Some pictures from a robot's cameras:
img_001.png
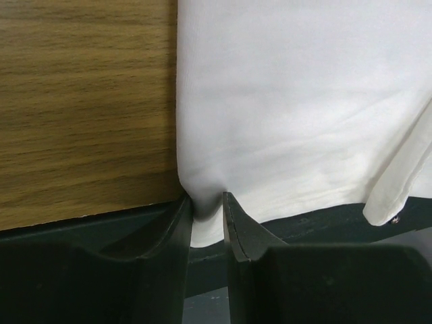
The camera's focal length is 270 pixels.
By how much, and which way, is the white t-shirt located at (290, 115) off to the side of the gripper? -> Around 1.6in to the right.
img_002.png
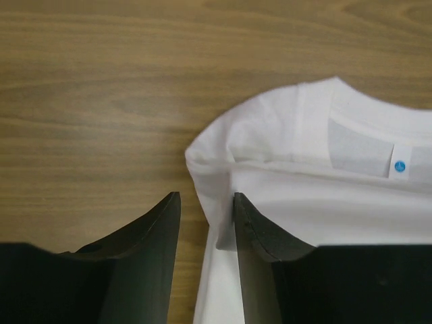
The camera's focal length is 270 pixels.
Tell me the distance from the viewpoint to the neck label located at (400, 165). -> Close to 8.2in.
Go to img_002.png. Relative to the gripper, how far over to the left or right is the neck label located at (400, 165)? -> 6.0in to the right to line up with the neck label located at (400, 165).
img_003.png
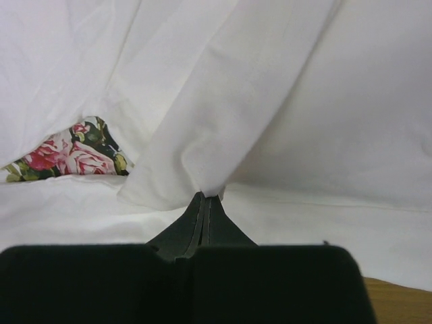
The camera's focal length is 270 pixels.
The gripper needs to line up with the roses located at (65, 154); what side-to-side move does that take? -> 4.9in to the left, more or less.
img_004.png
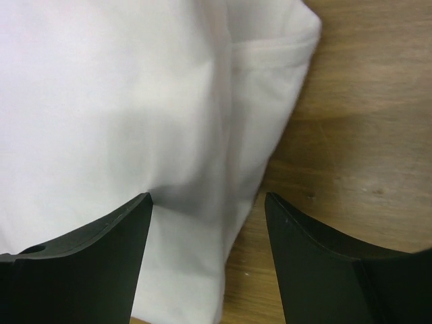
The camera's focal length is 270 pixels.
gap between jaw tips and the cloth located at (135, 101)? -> roughly 2.5in
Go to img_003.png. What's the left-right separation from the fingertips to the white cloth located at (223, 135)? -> Probably 0.4in to the right.
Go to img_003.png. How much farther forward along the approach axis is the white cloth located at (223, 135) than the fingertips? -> 1.3in or so.
